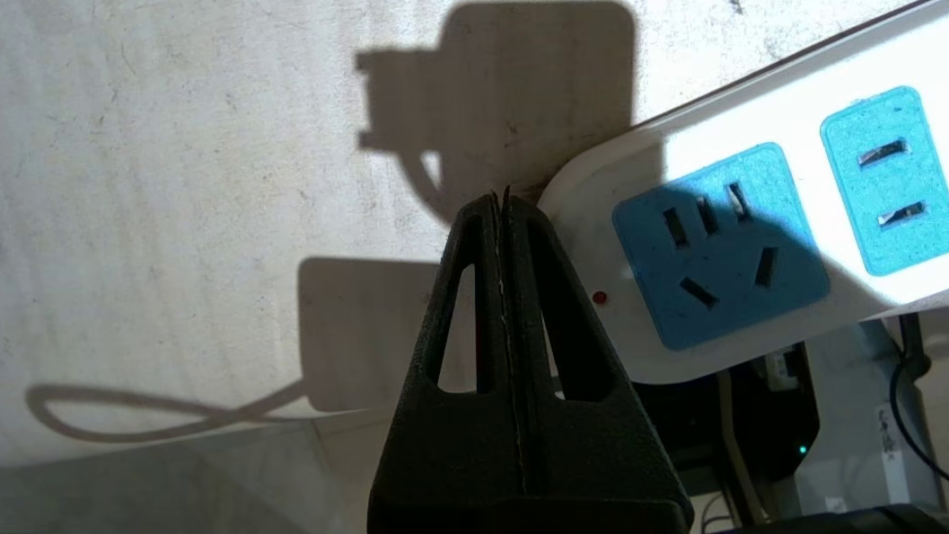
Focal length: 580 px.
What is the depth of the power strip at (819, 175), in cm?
13.6
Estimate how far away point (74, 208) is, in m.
0.151
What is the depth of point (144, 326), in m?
0.157
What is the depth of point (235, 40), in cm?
14.1
